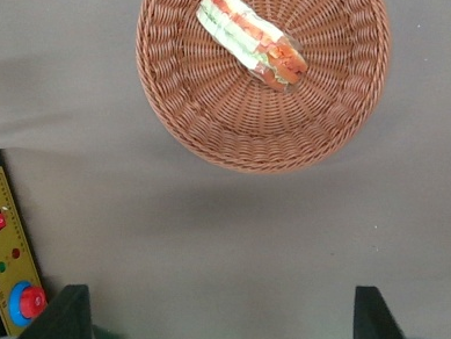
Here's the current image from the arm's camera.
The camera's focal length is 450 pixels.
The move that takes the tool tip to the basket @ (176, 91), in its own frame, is 8.9 centimetres to the left, 5.7 centimetres up and 41.6 centimetres forward.
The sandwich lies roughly 32.4 centimetres from the fingertips.
